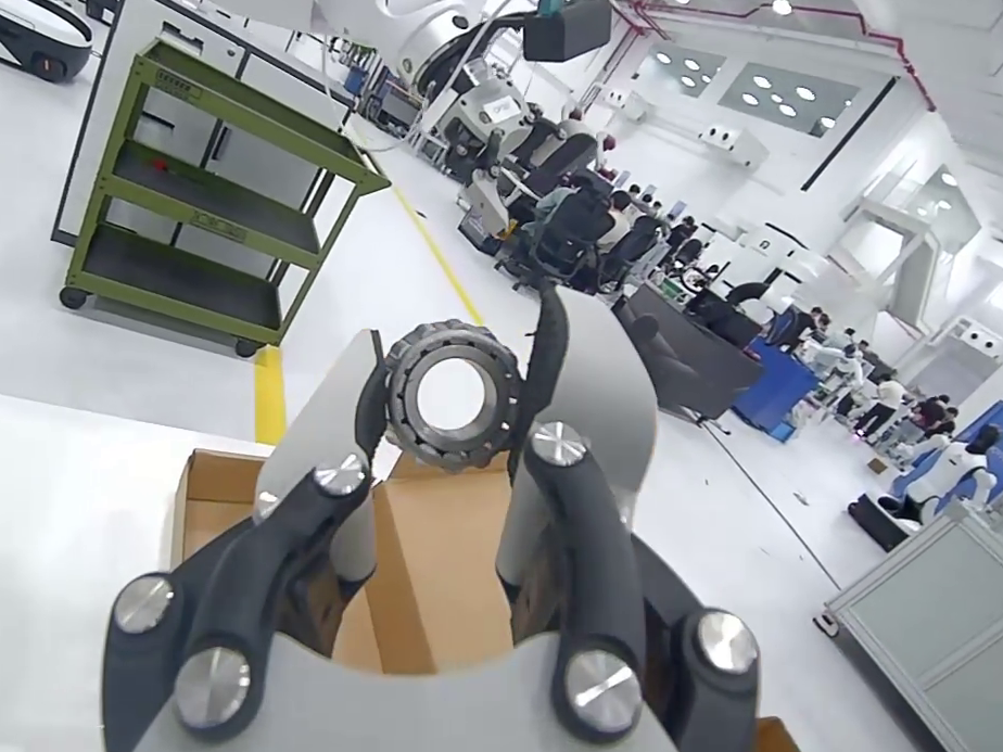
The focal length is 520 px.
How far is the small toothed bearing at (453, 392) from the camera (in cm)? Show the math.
True size ≈ 3.5 cm
Endpoints: (452, 320), (455, 471)
Size in the image = √((455 - 452)² + (471 - 320)²) = 151 px
Distance from the camera = focal length × true size / size in the image = 520 × 3.5 / 151 = 12.1 cm
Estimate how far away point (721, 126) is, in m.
6.388
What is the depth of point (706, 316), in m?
3.287
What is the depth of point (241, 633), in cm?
6.3
